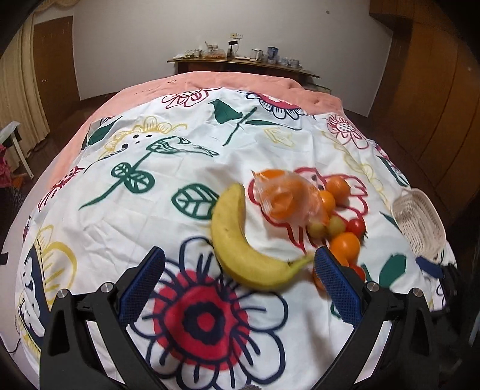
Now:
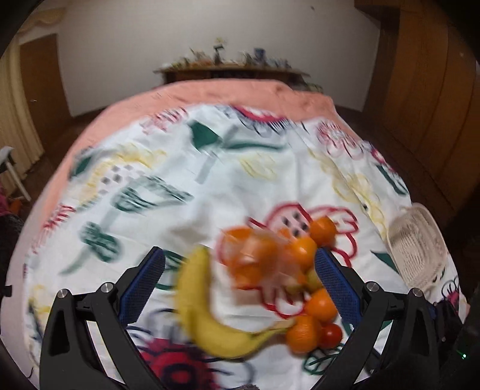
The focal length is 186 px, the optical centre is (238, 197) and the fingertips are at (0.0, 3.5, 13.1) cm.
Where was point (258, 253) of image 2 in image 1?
[291, 187]
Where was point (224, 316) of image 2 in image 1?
[257, 246]
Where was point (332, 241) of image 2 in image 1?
[346, 201]
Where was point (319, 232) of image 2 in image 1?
[336, 190]
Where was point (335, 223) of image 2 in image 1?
[349, 185]
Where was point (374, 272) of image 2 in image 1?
[383, 229]
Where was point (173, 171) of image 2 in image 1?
[196, 136]
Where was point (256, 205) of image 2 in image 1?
[279, 164]
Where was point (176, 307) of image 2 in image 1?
[210, 237]
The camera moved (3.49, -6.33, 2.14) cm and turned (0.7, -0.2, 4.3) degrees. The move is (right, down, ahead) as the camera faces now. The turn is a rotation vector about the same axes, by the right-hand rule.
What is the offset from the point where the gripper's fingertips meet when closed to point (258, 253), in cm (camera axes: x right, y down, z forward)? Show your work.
Same point in image 1: (291, 187)
Lens distortion: small
Without the rotation = (291, 187) rotated by (-0.7, 0.2, -4.3) degrees = (291, 185)
Shift in y = 185 − 253 = -68 px
Pixels from centre = 185 − 197 = -12 px
Depth = (focal length × move down − pixels from centre × move ahead) / shift = (186 × (-6.33) − (-12) × 2.14) / (-68) = (-1177.38 − (-25.68)) / (-68) = -1151.7 / (-68) = 16.9 cm
Right of the camera ≈ 1.9 cm
Down from the camera ≈ 5.3 cm
Offset = (right, down, depth) − fingertips = (1.9, 5.3, 16.9) − (0.0, 3.5, 13.1) = (1.9, 1.8, 3.8) cm
If I closed now, would that point be between the fingertips? no
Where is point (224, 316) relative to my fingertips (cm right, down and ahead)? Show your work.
Same point in image 1: (257, 246)
Lens distortion: too large to triangulate
Estimated depth ≈ 14.9 cm
Right of the camera ≈ -1.3 cm
Down from the camera ≈ 11.3 cm
Offset = (right, down, depth) − fingertips = (-1.3, 11.3, 14.9) − (0.0, 3.5, 13.1) = (-1.3, 7.8, 1.8) cm
If I closed now, would that point be between the fingertips? no
